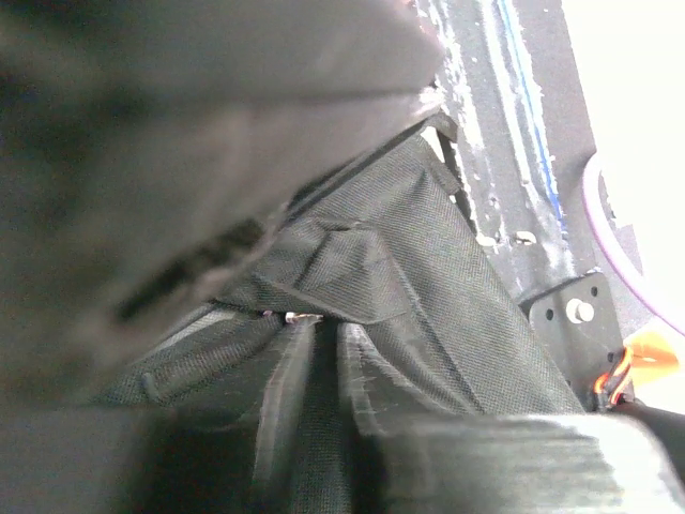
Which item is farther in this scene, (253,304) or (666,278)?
(666,278)

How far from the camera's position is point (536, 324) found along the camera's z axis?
8.54 inches

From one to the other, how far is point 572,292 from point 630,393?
0.236ft

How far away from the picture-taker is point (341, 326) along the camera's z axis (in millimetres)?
160

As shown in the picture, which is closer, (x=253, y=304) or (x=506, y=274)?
(x=253, y=304)

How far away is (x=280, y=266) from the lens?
0.16 meters

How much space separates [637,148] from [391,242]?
21.2cm

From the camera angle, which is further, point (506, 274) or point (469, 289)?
point (506, 274)

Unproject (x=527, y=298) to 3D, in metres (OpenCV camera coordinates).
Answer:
(0.096, 0.020, 0.226)

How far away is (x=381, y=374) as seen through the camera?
102mm

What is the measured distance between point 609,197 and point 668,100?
11.3 cm

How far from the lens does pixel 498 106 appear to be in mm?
226

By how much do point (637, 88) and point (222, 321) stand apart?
31.2cm

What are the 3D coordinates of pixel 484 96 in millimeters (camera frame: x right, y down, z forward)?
(72, -88, 222)

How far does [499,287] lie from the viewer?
188mm

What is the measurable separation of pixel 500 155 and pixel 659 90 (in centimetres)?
17.3

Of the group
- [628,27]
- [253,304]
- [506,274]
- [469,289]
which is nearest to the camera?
[253,304]

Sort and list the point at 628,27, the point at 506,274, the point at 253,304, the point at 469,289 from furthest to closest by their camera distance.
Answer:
the point at 628,27 → the point at 506,274 → the point at 469,289 → the point at 253,304

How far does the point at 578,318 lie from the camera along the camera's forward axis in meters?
0.23

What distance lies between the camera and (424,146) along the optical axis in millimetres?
200

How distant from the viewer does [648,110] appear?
0.948 ft

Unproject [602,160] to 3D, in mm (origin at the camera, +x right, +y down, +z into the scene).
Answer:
(157, -62, 257)
